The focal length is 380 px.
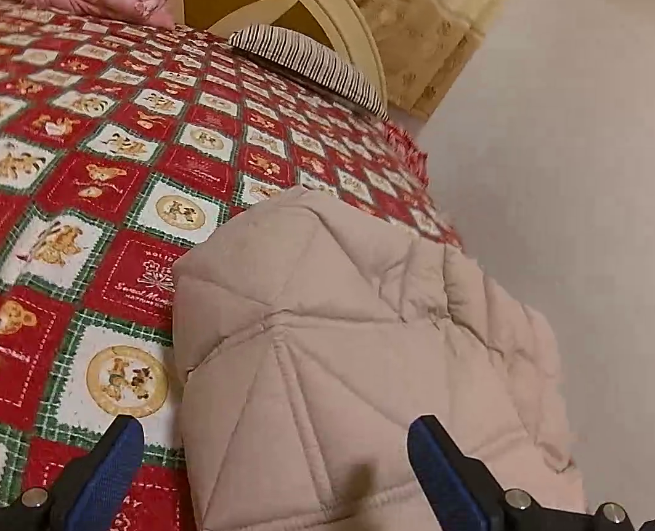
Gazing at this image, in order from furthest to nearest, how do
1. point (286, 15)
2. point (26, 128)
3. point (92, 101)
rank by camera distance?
point (286, 15), point (92, 101), point (26, 128)

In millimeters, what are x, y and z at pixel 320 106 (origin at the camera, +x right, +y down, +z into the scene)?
(-10, -487, 1086)

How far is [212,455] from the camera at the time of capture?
127mm

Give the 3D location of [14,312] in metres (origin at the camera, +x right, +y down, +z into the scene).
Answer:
(-0.181, 0.022, 0.164)

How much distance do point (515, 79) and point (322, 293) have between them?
216.8 cm

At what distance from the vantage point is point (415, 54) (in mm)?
1556

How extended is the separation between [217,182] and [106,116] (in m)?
0.174

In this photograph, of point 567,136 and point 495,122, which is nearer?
point 567,136

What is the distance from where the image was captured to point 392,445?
128 mm

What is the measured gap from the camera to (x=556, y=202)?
4.920 ft

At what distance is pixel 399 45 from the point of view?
1.527 meters

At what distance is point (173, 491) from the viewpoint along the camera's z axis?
0.152 metres

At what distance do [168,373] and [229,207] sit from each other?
214 mm

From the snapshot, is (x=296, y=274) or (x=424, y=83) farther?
(x=424, y=83)

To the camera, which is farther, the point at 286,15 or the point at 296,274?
the point at 286,15

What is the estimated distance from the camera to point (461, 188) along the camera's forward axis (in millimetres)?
2090

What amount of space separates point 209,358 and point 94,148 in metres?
0.300

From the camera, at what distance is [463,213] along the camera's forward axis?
2030mm

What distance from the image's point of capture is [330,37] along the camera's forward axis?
1.430 m

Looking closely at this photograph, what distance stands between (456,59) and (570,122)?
63.2cm

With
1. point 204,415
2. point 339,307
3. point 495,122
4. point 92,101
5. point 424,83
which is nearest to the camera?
point 204,415

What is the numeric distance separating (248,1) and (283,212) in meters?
1.537

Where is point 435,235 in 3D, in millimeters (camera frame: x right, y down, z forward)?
(221, -63, 747)
